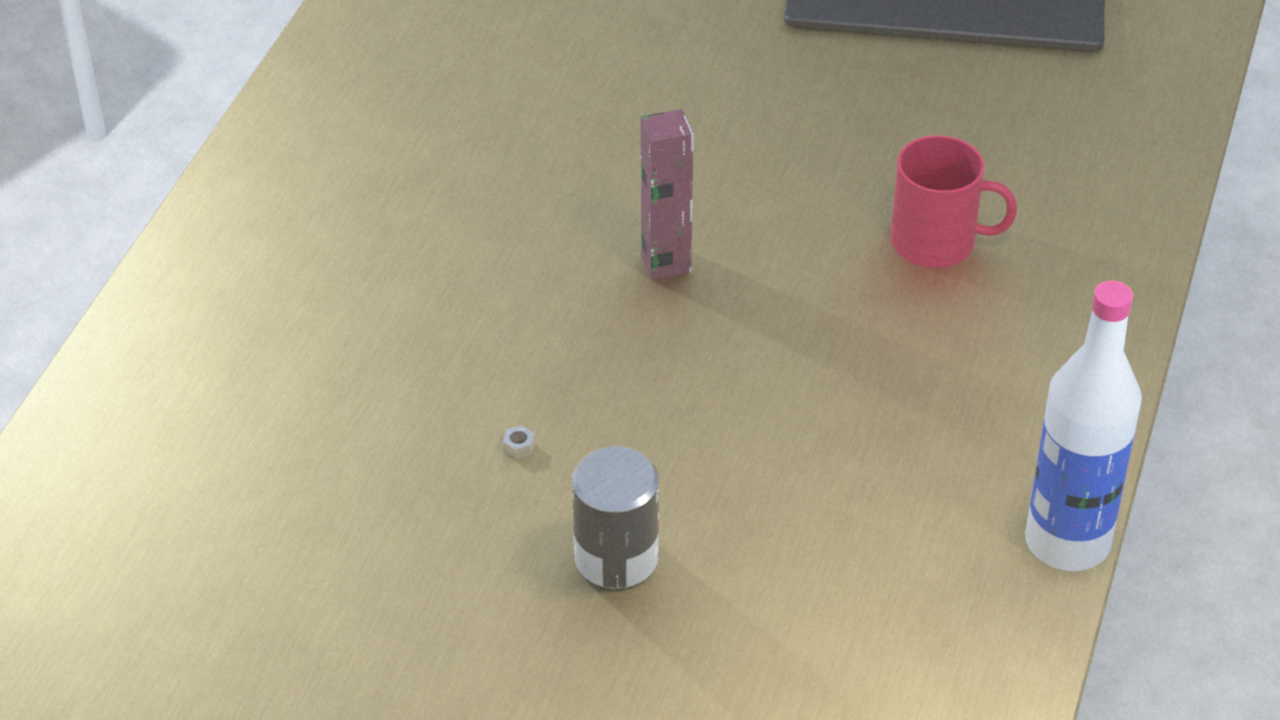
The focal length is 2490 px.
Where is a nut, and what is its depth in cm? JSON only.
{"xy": [518, 436], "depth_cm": 228.0}
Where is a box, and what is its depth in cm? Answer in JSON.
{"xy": [666, 193], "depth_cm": 235.5}
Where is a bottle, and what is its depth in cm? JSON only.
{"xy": [1086, 442], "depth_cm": 205.8}
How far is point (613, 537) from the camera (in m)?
2.109
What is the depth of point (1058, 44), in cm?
267.5
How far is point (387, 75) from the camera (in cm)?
265.2
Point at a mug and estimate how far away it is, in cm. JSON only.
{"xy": [941, 201], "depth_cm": 238.1}
